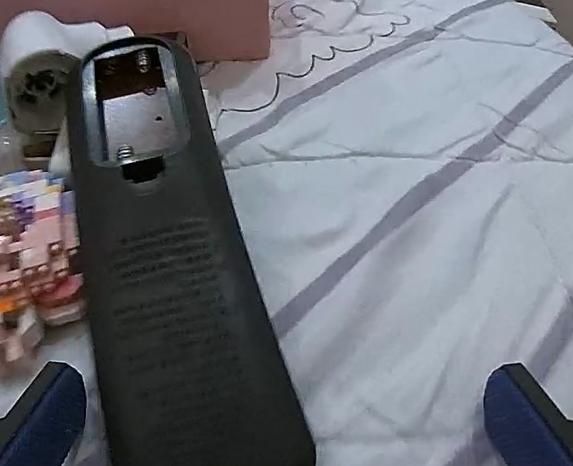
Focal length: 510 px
The camera is separated from point 80,233 by 12 cm.
The camera is separated from point 348,101 by 20 cm.
The camera is separated from point 441,137 by 18 cm.
The camera is separated from point 470,420 by 11 cm.
The camera is separated from point 484,313 by 13 cm.
The camera is separated from point 160,195 by 13 cm.
